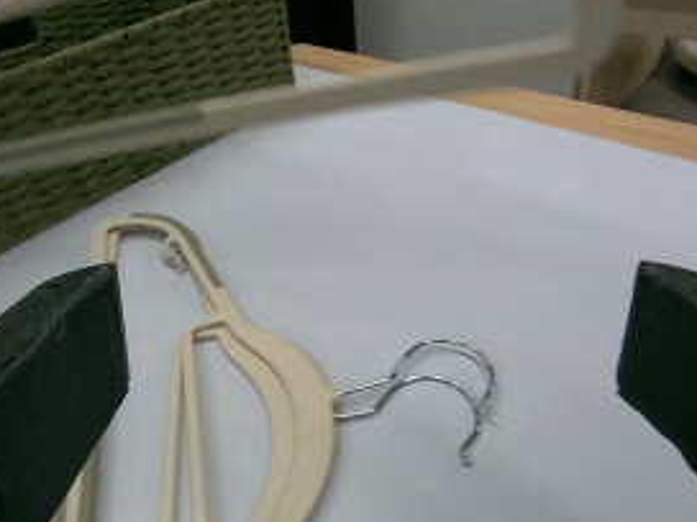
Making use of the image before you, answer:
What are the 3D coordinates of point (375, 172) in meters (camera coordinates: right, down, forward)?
(0.021, -0.070, 0.442)

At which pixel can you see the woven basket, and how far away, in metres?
[98,60], 0.406 metres

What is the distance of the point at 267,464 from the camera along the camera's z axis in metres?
0.258

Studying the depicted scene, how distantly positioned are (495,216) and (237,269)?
179 mm

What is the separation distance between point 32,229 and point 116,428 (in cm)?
21.6

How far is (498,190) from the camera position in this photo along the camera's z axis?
1.332ft

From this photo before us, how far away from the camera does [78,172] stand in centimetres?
42.5

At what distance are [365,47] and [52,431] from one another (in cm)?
192.5

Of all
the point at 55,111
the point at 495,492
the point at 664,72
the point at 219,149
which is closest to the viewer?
the point at 495,492

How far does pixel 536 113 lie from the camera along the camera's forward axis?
0.528 meters

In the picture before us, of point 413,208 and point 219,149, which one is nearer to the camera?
point 413,208

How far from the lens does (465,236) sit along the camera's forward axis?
0.370 m

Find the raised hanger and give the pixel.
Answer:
(293,103)

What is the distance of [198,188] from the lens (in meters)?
0.451

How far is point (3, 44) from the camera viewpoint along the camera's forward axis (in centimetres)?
57.5

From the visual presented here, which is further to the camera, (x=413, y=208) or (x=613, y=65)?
(x=613, y=65)

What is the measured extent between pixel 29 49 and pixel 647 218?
0.624m

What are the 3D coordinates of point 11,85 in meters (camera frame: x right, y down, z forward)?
(-0.233, -0.122, 0.370)

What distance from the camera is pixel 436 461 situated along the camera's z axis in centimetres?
25.1
